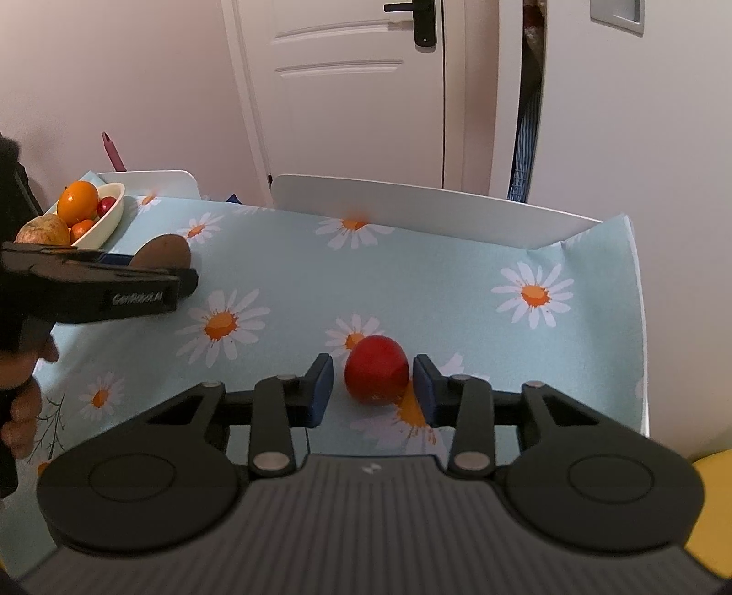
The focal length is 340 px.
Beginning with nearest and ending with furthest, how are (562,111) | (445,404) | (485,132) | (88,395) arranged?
(445,404)
(88,395)
(562,111)
(485,132)

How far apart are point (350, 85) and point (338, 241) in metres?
0.994

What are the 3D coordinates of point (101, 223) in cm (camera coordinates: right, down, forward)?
(-27.8, -6.0, 26.8)

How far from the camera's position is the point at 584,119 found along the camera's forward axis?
0.206 m

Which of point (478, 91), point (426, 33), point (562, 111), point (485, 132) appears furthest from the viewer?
point (485, 132)

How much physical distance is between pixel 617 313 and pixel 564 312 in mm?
43

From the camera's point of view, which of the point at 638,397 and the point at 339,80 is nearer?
the point at 638,397

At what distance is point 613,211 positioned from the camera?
0.243 metres

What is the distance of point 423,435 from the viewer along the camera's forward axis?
0.469 feet

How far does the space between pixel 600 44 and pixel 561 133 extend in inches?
3.40

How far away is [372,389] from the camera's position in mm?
142

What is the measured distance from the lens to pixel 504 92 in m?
0.222

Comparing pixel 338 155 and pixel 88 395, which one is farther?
pixel 338 155

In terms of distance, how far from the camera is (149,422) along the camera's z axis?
64 mm

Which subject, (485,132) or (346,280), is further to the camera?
(485,132)

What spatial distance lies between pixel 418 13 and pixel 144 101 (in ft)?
2.892

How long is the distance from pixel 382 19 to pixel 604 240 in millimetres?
1020

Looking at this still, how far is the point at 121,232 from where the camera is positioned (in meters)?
0.310

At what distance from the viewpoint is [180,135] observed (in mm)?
984

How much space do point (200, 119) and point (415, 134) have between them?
2.564 ft

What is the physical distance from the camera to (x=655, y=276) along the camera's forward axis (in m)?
0.259

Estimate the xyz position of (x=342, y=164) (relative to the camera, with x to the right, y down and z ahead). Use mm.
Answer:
(-104, -446, 1251)

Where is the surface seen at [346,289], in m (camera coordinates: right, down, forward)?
(-0.015, 0.005, 0.216)
